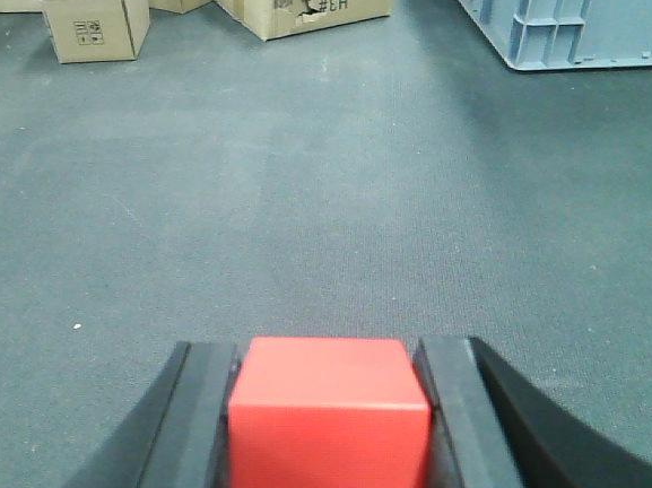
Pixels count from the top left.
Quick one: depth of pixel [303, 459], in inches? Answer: Somewhere near 3.7 inches.
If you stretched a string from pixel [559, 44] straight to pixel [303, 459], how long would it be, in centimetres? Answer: Roughly 77.0 centimetres.
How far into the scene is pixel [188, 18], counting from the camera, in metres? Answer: Close to 0.949 metres.
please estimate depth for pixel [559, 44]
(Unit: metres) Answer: I'd say 0.733 metres.
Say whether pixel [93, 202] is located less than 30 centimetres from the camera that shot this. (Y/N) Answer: N
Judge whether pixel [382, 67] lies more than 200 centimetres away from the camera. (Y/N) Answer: N
